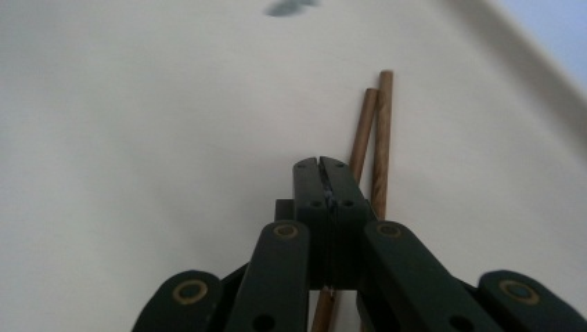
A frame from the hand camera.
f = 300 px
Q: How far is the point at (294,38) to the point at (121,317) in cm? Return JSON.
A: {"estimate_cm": 13.3}
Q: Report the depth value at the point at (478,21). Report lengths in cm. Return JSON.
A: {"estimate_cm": 10.7}
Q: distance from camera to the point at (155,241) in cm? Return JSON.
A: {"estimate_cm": 12.2}
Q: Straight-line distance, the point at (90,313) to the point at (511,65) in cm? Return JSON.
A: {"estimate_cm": 18.8}
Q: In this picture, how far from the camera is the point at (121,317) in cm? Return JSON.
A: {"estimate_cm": 12.1}
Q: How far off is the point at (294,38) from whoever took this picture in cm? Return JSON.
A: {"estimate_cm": 12.0}
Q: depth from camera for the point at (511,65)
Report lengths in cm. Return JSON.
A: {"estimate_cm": 10.5}
